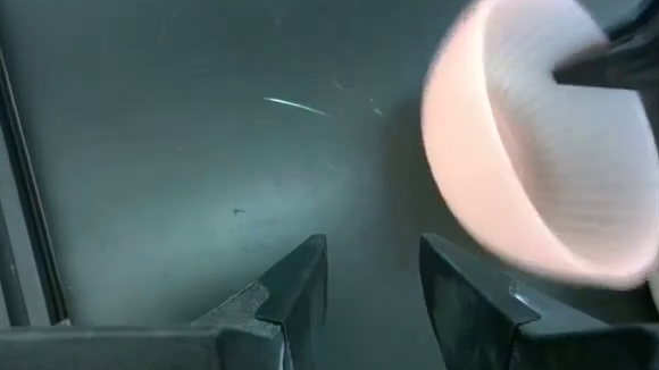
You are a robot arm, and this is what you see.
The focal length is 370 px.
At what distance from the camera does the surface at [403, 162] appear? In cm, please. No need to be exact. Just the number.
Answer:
25
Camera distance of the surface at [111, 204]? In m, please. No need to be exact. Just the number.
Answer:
0.20
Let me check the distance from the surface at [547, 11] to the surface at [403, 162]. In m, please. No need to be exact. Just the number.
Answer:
0.12
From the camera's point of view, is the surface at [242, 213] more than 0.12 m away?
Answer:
yes
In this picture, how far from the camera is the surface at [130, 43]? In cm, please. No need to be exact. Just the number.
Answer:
22
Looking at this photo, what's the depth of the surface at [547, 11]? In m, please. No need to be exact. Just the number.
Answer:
0.22
